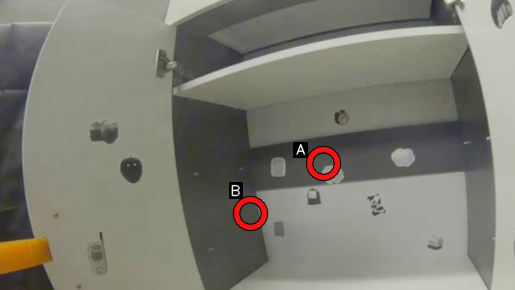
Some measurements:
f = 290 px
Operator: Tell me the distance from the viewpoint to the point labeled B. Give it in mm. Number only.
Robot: 657
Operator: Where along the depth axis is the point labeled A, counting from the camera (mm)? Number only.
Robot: 628
